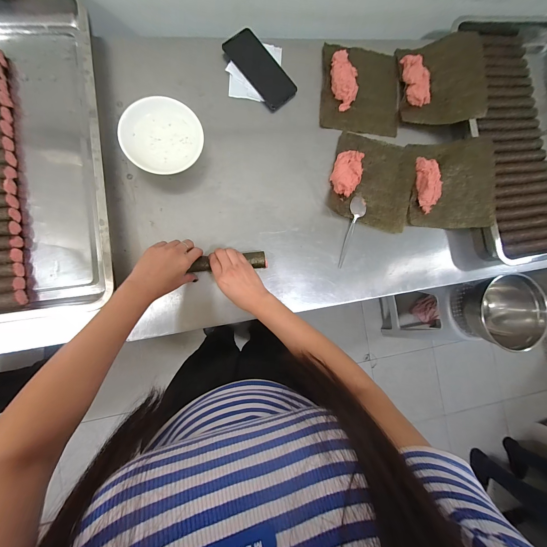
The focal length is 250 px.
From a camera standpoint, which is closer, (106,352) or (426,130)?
(106,352)

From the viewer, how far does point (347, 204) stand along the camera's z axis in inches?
21.09

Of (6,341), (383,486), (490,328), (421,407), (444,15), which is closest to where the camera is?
(383,486)

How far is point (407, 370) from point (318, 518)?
141.3cm

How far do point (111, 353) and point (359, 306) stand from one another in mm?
1253

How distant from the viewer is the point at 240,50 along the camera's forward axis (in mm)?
518

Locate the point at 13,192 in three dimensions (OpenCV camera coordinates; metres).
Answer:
(-0.462, -0.144, 0.436)

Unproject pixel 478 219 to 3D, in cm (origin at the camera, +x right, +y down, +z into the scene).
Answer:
(46.1, -12.2, 55.0)

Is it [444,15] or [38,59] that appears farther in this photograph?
[444,15]

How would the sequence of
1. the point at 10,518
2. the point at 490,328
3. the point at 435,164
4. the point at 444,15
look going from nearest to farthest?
the point at 10,518
the point at 435,164
the point at 444,15
the point at 490,328

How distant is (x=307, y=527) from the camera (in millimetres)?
138

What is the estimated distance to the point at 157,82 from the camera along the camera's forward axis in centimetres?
49.5

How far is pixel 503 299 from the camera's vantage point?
3.282ft

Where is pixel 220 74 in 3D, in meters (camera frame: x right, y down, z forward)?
(-0.112, -0.418, 0.514)

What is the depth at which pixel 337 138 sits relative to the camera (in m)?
0.552

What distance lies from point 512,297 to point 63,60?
1.510m

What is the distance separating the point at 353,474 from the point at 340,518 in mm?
24

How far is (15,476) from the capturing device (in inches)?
8.25

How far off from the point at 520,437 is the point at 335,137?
2.159 meters

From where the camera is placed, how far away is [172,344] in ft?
3.983

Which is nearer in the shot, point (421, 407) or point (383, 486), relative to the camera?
point (383, 486)

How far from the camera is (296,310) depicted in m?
0.522

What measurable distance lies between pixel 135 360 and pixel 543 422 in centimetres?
235.7
